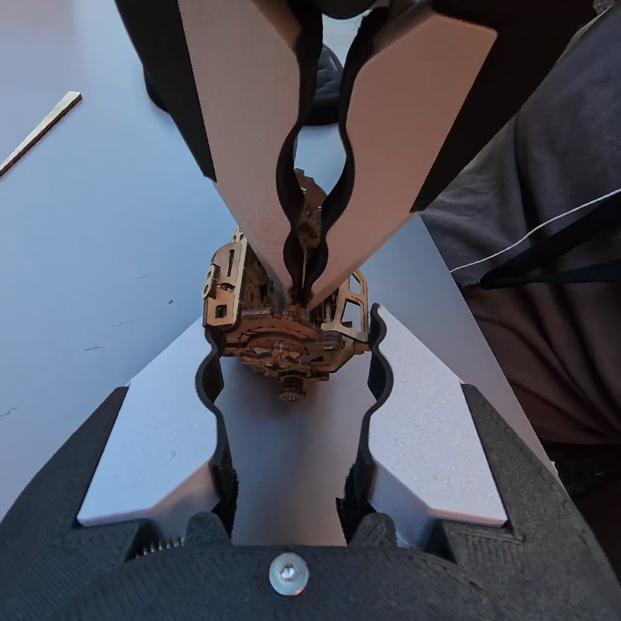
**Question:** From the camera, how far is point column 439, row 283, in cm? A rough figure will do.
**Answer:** Around 25 cm.

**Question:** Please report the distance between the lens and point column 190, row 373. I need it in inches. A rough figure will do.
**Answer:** That's 4 in.

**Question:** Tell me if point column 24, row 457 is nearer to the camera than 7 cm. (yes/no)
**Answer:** no

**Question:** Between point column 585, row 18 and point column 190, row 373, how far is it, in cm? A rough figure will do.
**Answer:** Best guess: 11 cm.

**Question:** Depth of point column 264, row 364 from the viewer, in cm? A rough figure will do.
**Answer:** About 14 cm from the camera.

